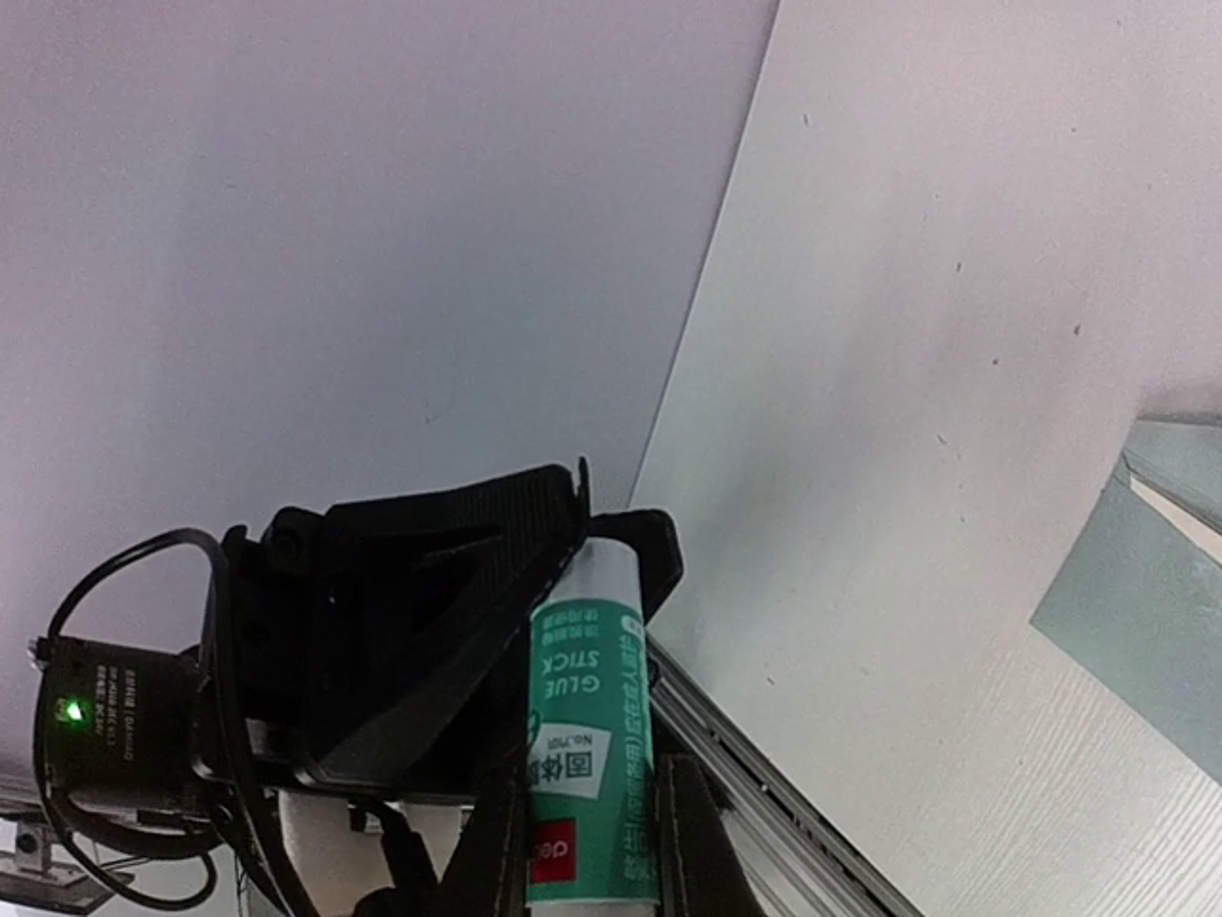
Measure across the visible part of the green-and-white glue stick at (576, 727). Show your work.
Physical span ≈ 1.8 cm
Edge pixels: (529, 727), (650, 727)
Span in pixels = 650 − 529 = 121 px
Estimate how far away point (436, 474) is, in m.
0.591
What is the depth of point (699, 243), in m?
0.627
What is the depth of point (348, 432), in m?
0.542
